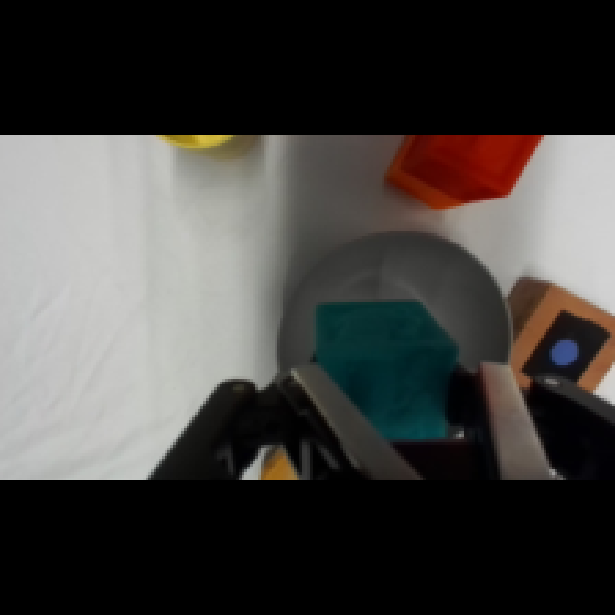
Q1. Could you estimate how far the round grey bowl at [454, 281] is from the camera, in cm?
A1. 28.0 centimeters

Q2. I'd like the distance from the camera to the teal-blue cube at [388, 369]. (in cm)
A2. 12.1 centimeters

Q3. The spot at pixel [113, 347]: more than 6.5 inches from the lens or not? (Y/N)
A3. Y

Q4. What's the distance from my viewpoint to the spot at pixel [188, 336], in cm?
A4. 30.7 centimeters

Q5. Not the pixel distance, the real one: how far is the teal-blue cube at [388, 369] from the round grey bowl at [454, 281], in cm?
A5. 19.0 centimeters

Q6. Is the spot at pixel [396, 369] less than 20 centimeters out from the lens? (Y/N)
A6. Y

